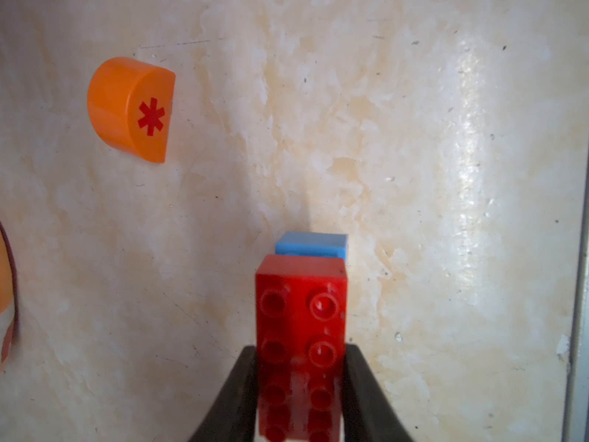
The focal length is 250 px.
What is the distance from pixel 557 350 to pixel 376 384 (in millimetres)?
176

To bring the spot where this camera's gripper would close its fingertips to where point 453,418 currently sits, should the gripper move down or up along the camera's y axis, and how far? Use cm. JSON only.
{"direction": "down", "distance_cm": 9.1}

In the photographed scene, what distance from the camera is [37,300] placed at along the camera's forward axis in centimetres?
27.2

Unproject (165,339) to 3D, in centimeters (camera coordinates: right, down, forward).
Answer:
(-12.3, 10.6, 24.1)

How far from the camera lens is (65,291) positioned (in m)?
0.260

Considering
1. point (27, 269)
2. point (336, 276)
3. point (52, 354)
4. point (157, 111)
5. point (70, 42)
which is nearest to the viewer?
point (336, 276)

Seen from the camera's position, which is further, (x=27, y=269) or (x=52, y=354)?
(x=52, y=354)

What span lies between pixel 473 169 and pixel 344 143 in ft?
0.262

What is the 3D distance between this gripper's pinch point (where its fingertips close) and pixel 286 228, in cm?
10.3

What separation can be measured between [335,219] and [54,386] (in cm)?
37.9

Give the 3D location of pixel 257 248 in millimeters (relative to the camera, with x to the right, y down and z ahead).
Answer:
(-29, 20, 197)

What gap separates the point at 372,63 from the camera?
0.152 meters

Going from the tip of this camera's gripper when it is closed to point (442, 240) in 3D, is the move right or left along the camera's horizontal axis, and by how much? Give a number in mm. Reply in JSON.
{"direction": "right", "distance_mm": 96}

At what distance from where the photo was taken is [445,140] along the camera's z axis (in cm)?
15.1

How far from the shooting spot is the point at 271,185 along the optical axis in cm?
18.4

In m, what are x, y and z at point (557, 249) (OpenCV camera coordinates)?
(0.161, 0.016, 0.149)

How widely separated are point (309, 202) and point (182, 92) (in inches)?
4.80

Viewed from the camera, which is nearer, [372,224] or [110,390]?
[372,224]

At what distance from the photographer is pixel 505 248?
155 mm

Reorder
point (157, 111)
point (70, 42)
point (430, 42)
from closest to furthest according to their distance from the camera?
point (430, 42) < point (157, 111) < point (70, 42)

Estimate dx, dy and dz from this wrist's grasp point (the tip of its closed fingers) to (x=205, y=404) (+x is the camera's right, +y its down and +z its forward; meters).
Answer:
(-0.089, 0.118, 0.150)

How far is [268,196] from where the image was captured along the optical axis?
18.6 cm

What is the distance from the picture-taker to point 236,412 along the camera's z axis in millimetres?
65

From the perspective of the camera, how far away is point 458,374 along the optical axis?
0.591ft

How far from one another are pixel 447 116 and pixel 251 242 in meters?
0.155

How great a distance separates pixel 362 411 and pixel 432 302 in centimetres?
13.6
